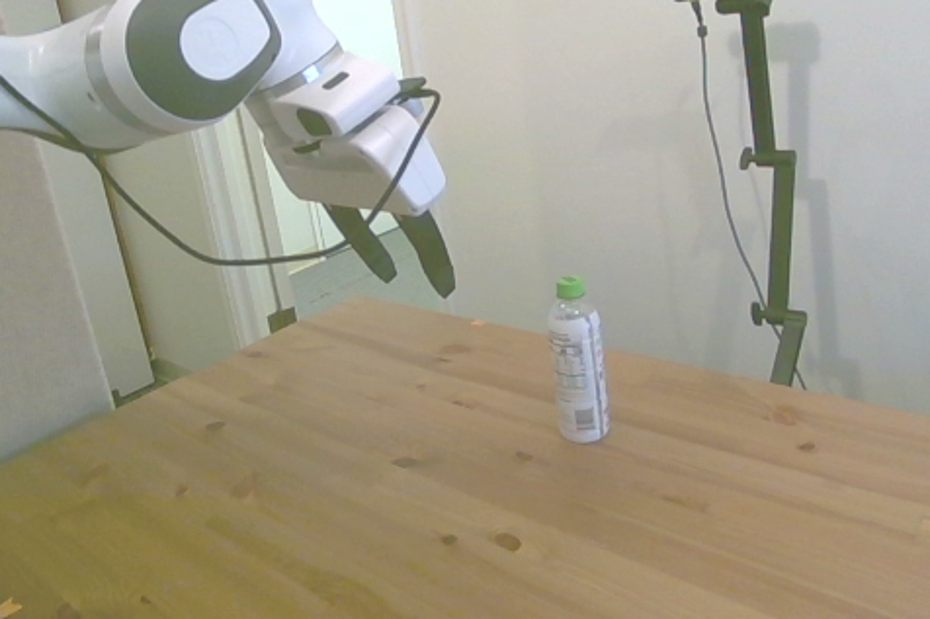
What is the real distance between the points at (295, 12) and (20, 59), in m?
0.192
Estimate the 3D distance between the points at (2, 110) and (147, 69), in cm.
13.8
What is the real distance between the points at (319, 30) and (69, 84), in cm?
17.6
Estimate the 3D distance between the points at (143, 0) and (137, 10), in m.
0.009
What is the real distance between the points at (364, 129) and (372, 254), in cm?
18.8
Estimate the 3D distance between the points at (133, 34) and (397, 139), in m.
0.184
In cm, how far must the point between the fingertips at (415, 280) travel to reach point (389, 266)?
4.0
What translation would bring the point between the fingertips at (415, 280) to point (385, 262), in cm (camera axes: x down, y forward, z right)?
-1.4, 2.6, -2.9
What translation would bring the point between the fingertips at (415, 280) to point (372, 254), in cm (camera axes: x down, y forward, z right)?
-2.2, 1.6, -4.1
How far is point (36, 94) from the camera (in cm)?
54.5
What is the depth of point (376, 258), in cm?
71.1
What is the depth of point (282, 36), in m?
0.551
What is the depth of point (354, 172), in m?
0.598
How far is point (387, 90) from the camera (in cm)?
55.6
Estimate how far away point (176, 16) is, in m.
0.480
